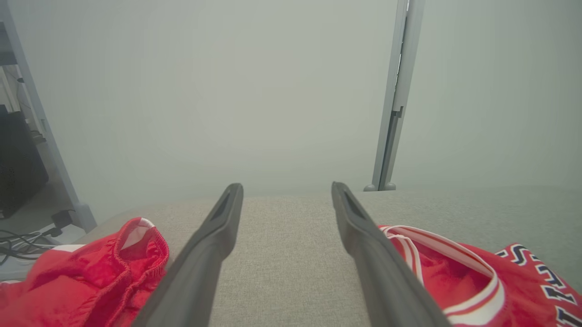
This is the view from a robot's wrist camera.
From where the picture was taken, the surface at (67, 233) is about 94.0 centimetres away.
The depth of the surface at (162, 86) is 59.6 centimetres.
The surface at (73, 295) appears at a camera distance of 18.6 centimetres.
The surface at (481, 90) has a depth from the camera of 67.6 centimetres.
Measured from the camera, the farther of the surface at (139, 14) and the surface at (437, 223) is the surface at (139, 14).
